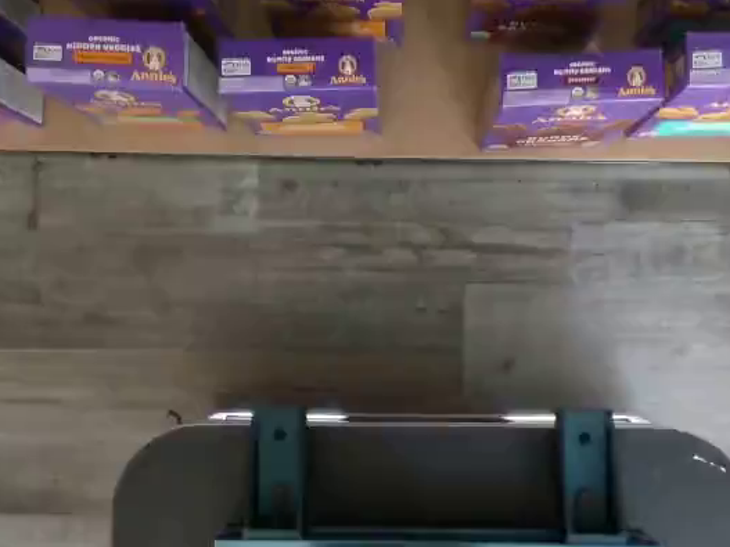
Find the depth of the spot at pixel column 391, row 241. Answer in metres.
1.00 m.
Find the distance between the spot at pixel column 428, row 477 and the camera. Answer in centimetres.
66 cm.
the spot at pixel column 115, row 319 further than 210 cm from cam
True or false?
False.
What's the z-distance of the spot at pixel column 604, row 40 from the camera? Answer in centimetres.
90 cm.
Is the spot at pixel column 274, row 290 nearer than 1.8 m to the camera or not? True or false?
True.
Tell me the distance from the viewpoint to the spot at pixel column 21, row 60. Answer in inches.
37 in.
